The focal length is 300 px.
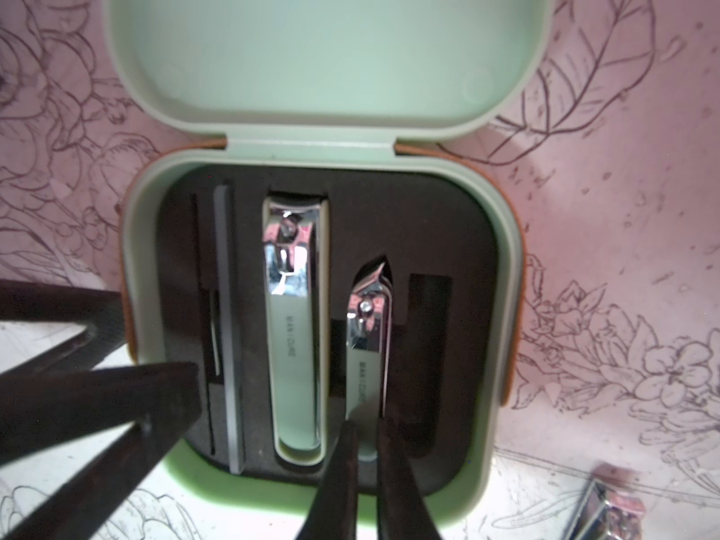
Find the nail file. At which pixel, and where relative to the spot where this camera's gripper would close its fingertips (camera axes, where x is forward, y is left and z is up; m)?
(227, 327), offset (-0.003, 0.043, 0.033)

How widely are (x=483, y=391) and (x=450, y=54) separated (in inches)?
3.44

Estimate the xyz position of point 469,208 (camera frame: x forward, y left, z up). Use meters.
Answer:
(0.078, -0.029, 0.015)

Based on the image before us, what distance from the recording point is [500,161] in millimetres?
87

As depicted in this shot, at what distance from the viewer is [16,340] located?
0.404 ft

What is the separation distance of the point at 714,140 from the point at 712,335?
0.178ft

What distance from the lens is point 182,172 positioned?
0.273ft

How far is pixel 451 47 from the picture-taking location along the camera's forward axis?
7.7cm

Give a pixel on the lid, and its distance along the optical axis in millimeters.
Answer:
(330, 61), 80 millimeters

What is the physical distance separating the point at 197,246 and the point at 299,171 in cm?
3.7

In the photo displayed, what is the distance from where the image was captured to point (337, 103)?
0.082m

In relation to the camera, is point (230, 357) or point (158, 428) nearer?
point (158, 428)

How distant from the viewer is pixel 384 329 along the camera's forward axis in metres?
0.088

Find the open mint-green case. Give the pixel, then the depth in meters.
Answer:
[508,280], 0.075 meters

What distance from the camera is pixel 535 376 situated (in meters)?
0.100

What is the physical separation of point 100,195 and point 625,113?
164 millimetres

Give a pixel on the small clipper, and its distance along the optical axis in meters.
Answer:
(370, 336), 0.089 meters

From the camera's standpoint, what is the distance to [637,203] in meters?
0.085

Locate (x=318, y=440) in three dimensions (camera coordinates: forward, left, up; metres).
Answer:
(0.102, 0.014, -0.053)

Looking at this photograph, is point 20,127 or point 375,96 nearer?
point 375,96

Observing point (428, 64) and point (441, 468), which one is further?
point (441, 468)

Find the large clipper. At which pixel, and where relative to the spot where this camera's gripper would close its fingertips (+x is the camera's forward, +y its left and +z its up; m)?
(298, 336), offset (-0.005, 0.021, 0.030)
